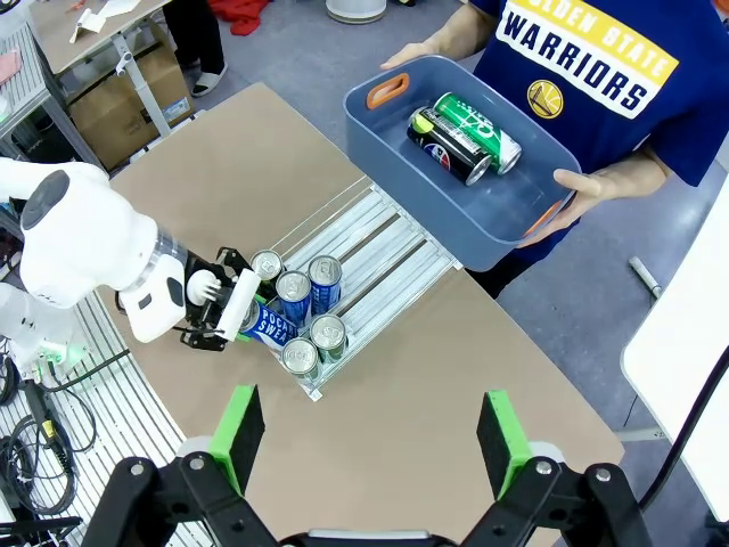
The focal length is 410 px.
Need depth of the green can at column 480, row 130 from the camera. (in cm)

51

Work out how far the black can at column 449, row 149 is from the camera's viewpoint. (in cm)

51

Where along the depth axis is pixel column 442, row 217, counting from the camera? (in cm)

49

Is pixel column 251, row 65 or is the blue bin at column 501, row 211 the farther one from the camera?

pixel column 251, row 65

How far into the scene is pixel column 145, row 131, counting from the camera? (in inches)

71

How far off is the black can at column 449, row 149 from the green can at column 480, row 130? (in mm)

53

